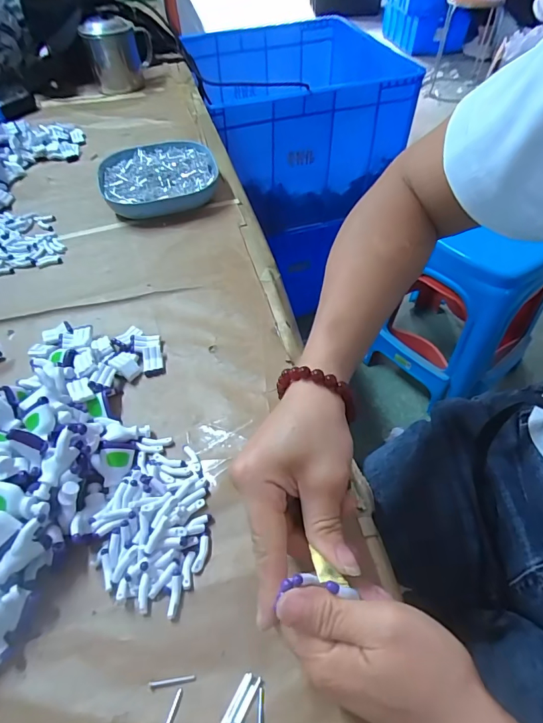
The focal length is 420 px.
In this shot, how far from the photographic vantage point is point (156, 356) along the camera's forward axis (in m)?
0.382

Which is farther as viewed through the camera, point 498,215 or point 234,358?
point 234,358

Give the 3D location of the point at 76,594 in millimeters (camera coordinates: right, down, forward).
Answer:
(-125, 149, 272)

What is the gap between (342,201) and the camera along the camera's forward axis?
1169mm

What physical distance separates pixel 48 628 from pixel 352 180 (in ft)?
3.755

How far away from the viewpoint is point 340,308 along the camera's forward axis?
0.917 feet

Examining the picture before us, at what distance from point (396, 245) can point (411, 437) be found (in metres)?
0.195

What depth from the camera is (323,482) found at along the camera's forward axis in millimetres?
221

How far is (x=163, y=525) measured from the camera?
27.7 centimetres

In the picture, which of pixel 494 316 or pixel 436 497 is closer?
pixel 436 497

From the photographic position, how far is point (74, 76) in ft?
3.133

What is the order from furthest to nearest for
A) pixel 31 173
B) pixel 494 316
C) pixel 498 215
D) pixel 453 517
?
pixel 494 316
pixel 31 173
pixel 453 517
pixel 498 215

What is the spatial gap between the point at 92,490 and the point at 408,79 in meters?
1.115

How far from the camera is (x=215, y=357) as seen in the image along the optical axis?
0.381 meters

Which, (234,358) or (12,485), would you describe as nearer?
(12,485)

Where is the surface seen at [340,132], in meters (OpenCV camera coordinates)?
(0.169, -0.560, 1.037)

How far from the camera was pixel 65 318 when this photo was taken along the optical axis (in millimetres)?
430

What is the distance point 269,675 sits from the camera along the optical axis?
0.779 ft

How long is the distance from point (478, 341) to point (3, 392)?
978 mm

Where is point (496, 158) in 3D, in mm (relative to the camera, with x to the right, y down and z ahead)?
(129, -116, 243)

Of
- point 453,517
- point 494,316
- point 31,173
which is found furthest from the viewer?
point 494,316

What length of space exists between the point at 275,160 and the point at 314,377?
97.1 cm

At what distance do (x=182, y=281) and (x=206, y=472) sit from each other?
218 millimetres
